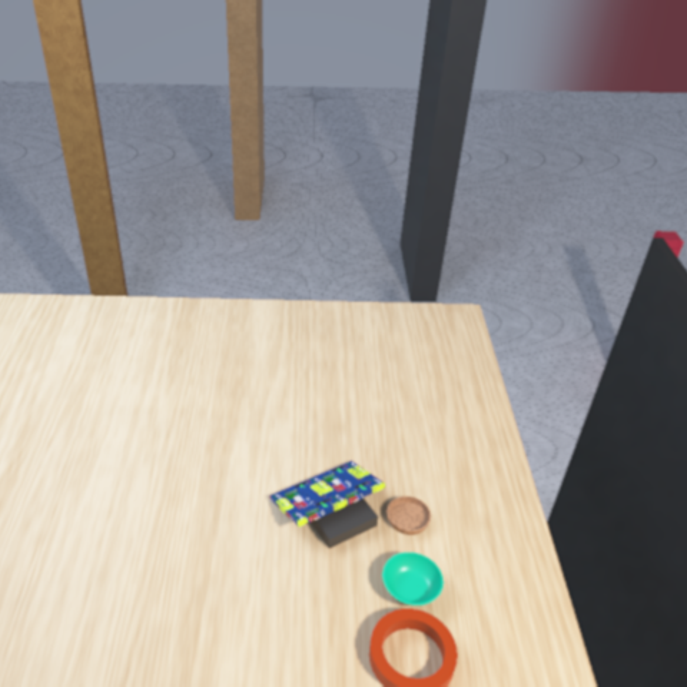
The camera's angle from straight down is 51°.
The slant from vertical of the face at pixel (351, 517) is 90°.
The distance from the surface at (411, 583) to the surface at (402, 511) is 12 centimeters.
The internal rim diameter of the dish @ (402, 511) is 6 centimeters.
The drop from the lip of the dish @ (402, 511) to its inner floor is 1 centimeter.
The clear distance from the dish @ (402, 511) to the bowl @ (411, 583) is 4 centimeters.
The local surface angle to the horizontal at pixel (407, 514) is 0°.
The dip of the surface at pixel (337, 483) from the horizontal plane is 22°.
